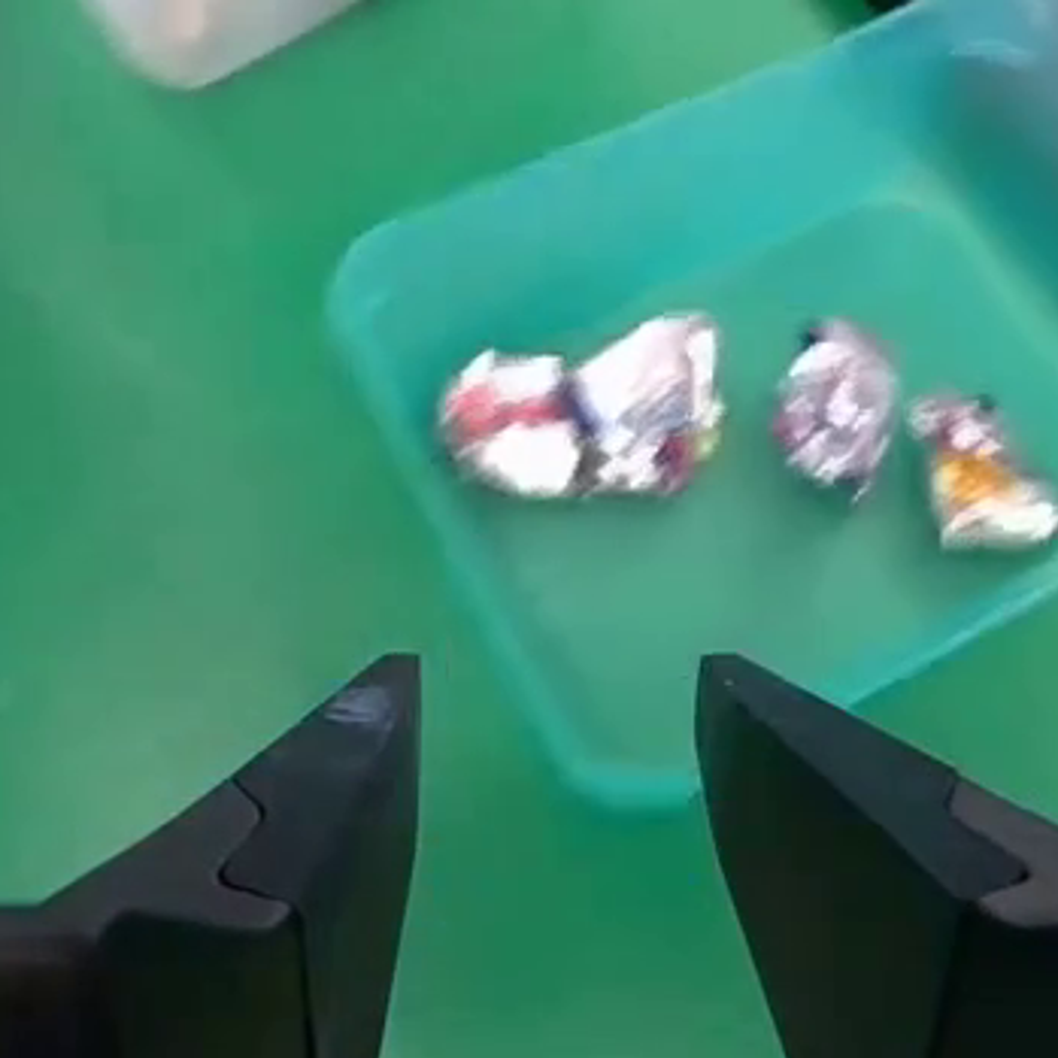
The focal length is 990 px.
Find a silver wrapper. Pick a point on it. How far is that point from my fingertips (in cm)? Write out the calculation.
Where the fingertips would meet: at (586, 713), depth ~ 10.9 cm
Silver wrapper: at (841, 383), depth ~ 24.3 cm
Forward = object depth - fingertip depth = 24.3 - 10.9 = 13.4 cm
Right of the fingertips ~ 7.6 cm
Down from the fingertips ~ -5.8 cm
Straight-line distance = sqrt(forward**2 + right**2 + down**2) = sqrt(13.4**2 + 7.6**2 + (-5.8)**2) = 16.5 cm
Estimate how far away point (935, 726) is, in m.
0.232
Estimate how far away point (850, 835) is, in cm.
7.4
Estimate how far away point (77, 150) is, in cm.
28.2
